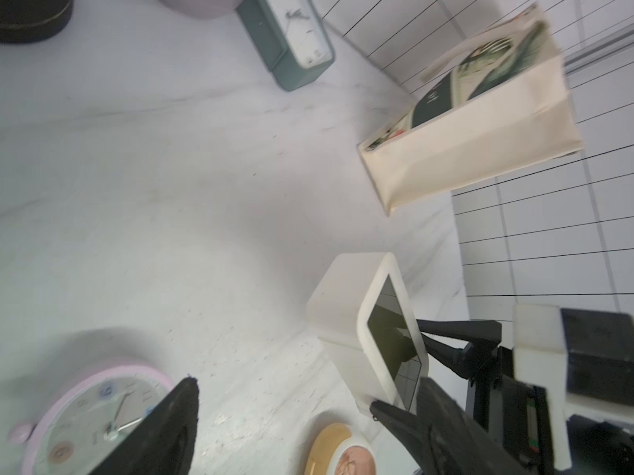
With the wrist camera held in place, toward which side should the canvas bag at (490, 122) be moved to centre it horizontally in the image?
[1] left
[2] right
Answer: [1] left
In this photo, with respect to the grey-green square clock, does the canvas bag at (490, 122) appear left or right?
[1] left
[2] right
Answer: [2] right
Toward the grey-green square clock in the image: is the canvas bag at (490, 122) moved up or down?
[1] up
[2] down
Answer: [1] up
